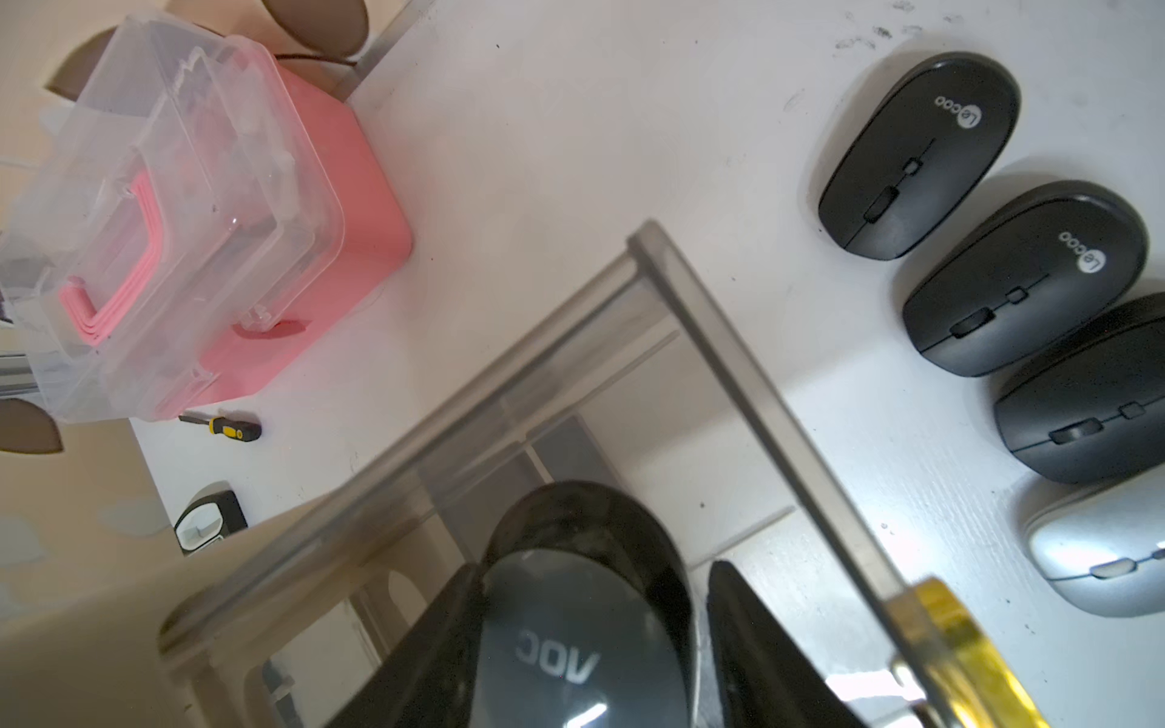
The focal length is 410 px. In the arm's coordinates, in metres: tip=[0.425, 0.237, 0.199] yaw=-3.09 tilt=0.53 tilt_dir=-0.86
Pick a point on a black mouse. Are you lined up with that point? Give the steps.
Black mouse: pixel (928, 145)
Going straight down, the gripper lands at: (590, 591)
Error right in the image ≈ 0.113 m
Error up in the image ≈ 0.141 m
Image right, in the arm's axes = (cos(yaw), sin(yaw)) = (cos(-3.09), sin(-3.09)) = (-0.999, -0.052)
Image up, in the arm's axes = (-sin(yaw), cos(yaw)) = (0.052, -0.999)
Move = error right × image right + error up × image up = 0.113 × (-0.999, -0.052) + 0.141 × (0.052, -0.999) = (-0.106, -0.147) m
Target = tip + move = (0.425, 0.237) + (-0.106, -0.147) = (0.319, 0.090) m
Distance to move = √((-0.106)² + (-0.147)²) = 0.181 m
Lined up (within 0.02 m)? 0.181 ≥ 0.02, so no
